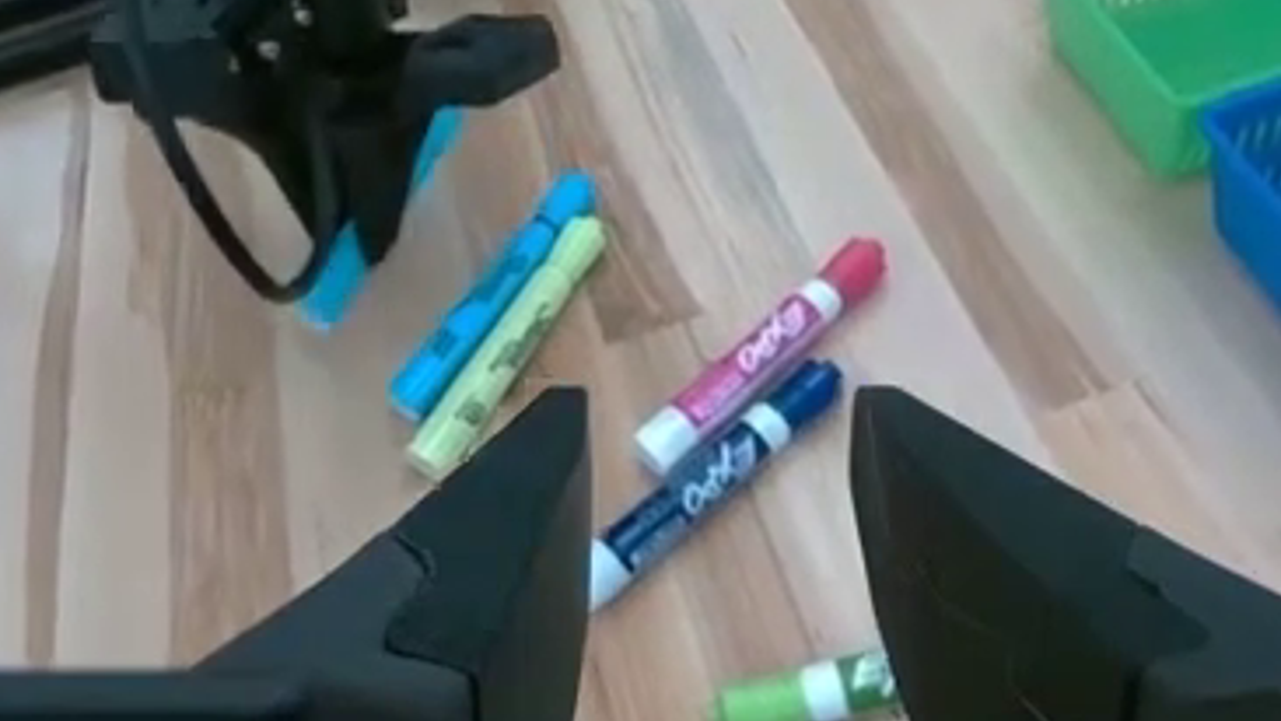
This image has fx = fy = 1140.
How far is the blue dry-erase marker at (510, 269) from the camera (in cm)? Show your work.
Real size ≈ 12.3 cm
Edges: (397, 412), (585, 177)
Apparent size = √((585 − 397)² + (412 − 177)²) = 301 px
Depth = focal length × real size / apparent size = 1140 × 12.3 / 301 = 46.6 cm
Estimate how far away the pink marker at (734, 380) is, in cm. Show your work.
Real size ≈ 12.0 cm
Edges: (644, 462), (881, 249)
Apparent size = √((881 − 644)² + (462 − 249)²) = 319 px
Depth = focal length × real size / apparent size = 1140 × 12.0 / 319 = 42.9 cm
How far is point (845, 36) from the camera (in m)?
0.522
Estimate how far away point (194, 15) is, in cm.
35.0
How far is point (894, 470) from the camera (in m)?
0.092
